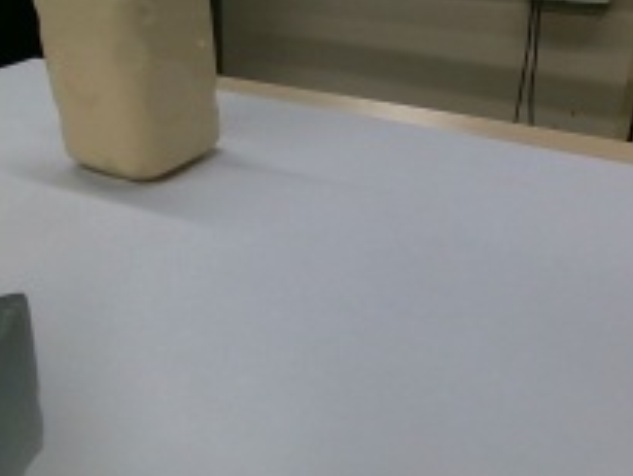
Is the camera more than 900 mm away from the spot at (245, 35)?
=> yes
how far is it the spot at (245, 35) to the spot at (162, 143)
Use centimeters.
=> Roughly 148.2 cm in a straight line.
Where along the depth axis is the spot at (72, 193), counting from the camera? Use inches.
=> Looks like 15.7 in.
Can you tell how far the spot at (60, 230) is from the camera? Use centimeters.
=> 35.5 cm or so.
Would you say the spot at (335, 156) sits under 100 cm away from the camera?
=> yes
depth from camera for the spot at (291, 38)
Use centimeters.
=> 173.7 cm.
